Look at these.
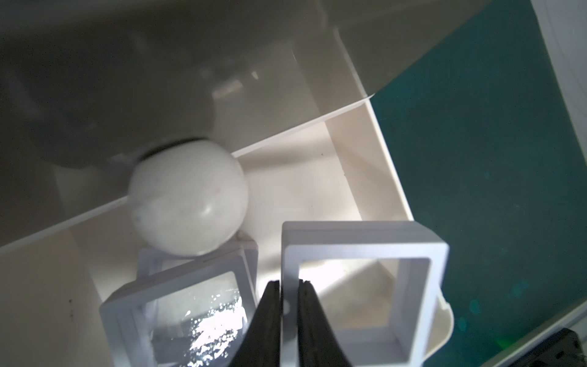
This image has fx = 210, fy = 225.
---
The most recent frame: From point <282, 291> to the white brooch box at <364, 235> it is 41 mm.
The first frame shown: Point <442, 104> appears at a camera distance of 284 mm.
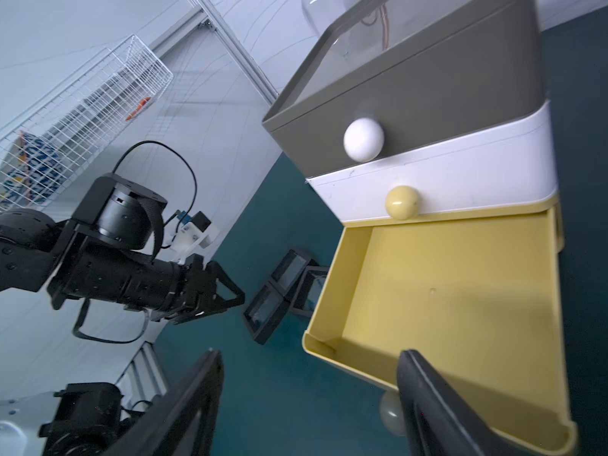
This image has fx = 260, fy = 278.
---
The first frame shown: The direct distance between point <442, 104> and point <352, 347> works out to 309 mm.
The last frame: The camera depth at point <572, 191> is 254 mm.
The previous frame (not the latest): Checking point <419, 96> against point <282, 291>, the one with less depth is point <282, 291>.
